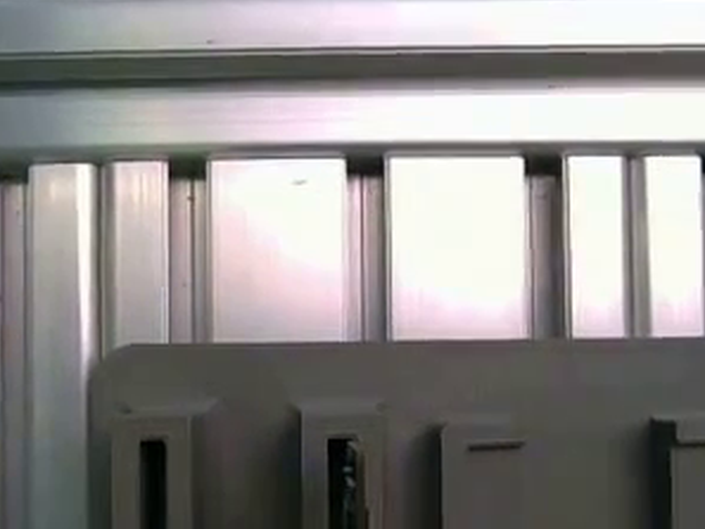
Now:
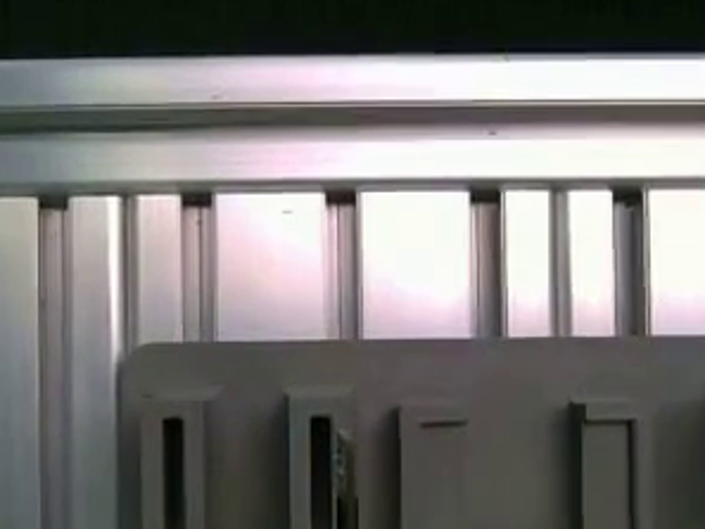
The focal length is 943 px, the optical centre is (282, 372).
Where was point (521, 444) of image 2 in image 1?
[591, 472]
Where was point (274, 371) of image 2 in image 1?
[282, 380]
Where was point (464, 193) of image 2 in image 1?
[517, 160]
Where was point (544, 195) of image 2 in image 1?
[616, 163]
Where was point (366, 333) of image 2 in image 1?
[396, 333]
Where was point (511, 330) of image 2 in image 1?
[576, 330]
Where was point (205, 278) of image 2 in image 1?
[197, 266]
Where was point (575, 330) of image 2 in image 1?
[655, 330]
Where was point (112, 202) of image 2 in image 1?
[83, 172]
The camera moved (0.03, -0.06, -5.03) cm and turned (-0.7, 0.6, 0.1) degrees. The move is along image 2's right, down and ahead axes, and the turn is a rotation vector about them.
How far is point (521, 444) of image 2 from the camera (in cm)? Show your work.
In image 1: (591, 472)
Lens distortion: small
Without the rotation = (591, 472) rotated by (0.7, -0.6, -0.1) degrees = (580, 460)
Shift in x = 580 - 521 = 59 px
Pixels from centre = 580 - 282 = 298 px
Depth = (focal length × move right - pixels from centre × move ahead) / shift = (943 × 0.03 - 298 × (-5.03)) / 59 = (28.29 - (-1498.94)) / 59 = 1527.23 / 59 = 25.9 cm
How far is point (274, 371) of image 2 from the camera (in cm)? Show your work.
In image 1: (282, 380)
Lens distortion: small
Without the rotation = (282, 380) rotated by (0.7, -0.6, -0.1) degrees = (272, 368)
Shift in y = 368 - 371 = -3 px, too small to triangulate
Depth ≈ 25.3 cm
